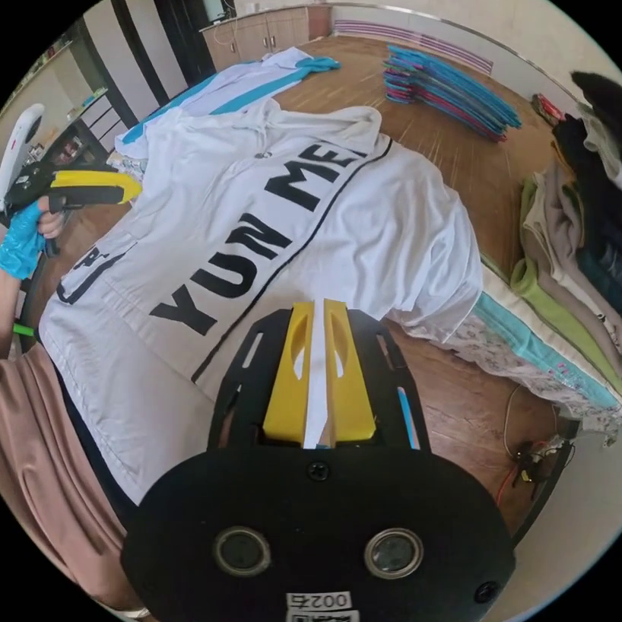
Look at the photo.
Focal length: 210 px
is pixel (279, 169) behind pixel (350, 464) depth-wise Answer: yes
camera to pixel (249, 261) longer than camera to pixel (207, 372)? Answer: yes
what depth is pixel (203, 284) at
Answer in inches. No need to be exact. Digits only. Answer: 11
I want to know how far pixel (444, 153) is from the camera. Answer in inches. No need to be exact. Digits only. Answer: 15
Now find how far pixel (249, 261) is from pixel (350, 464). Answer in inches. No need to be exact. Digits only. Answer: 11
Based on this photo, what's the distance between pixel (203, 284) and pixel (279, 169) in inches? No need to be exact. Digits only. Answer: 10
Compute the depth of pixel (250, 210) in camera coordinates. Answer in inches. No need to be exact. Digits only. Answer: 13
Could you work out the distance between pixel (444, 153) and pixel (207, 372) in inches? No need to be exact. Digits only. Answer: 26
